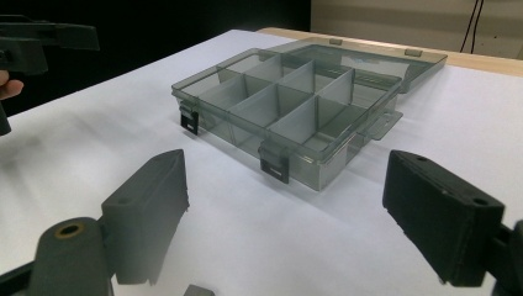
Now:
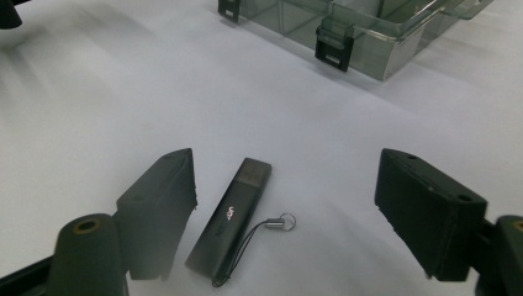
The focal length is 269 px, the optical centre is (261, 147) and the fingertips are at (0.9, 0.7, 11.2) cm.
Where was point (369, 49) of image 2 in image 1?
[303, 166]
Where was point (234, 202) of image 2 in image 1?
out of view
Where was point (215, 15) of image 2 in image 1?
[179, 126]
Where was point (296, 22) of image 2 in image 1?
[245, 136]
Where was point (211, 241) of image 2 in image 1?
out of view
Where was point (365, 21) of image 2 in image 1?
[294, 146]
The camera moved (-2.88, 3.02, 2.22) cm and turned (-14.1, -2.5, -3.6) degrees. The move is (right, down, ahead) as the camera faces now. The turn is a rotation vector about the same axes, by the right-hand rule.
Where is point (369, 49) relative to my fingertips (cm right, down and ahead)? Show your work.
Match in image 1: (303, 166)
Lens distortion: small
With the camera's turn undone = (303, 166) rotated by (14.1, 2.5, 3.6) degrees = (317, 102)
Disparity in y = 102 − 49 = 53 px
Pixels from centre = 102 − 147 = -45 px
Depth = (focal length × move down − pixels from centre × move ahead) ÷ disparity = (269 × 3.02 − (-45) × 2.22) ÷ 53 = (812.38 − (-99.9)) ÷ 53 = 912.28 ÷ 53 = 17.2 cm
Right of the camera = (x − centre x) × depth ÷ focal length = (369 − 261) × 17.2 ÷ 269 = 6.9 cm
Down from the camera = (y − centre y) × depth ÷ focal length = (49 − 147) × 17.2 ÷ 269 = -6.3 cm
Offset = (right, down, depth) − fingertips = (6.9, -6.3, 17.2) − (0.9, 0.7, 11.2) = (6.0, -7.0, 6.0) cm
Between the fingers? no
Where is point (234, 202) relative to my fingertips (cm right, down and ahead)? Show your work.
Match in image 1: out of view, so can't triangulate
Depth ≈ 13.0 cm
Right of the camera = (x − centre x) × depth ÷ focal length = (234 − 261) × 13.0 ÷ 269 = -1.3 cm
Down from the camera = (y − centre y) × depth ÷ focal length = (202 − 147) × 13.0 ÷ 269 = 2.7 cm
Offset = (right, down, depth) − fingertips = (-1.3, 2.7, 13.0) − (0.9, 0.7, 11.2) = (-2.2, 2.0, 1.8) cm
Between the fingers? no
